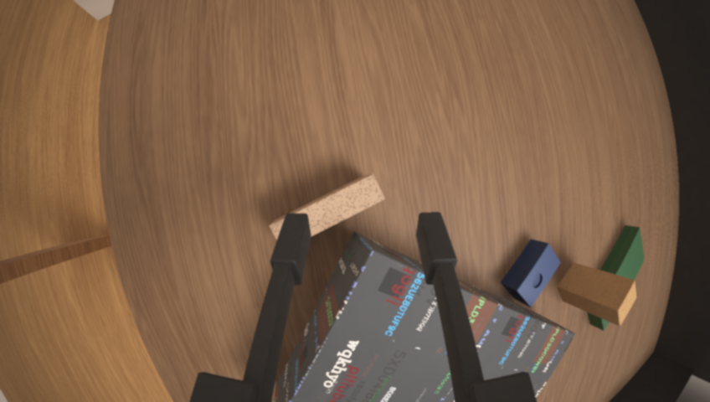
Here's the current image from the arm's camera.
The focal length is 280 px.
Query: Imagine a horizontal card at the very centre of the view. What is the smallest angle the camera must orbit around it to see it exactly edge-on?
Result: 81°
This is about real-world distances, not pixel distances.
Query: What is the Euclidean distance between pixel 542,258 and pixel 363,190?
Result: 0.20 m
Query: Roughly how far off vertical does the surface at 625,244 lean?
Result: 0°
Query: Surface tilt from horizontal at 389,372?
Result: 0°
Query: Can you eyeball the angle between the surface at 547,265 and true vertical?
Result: 90°
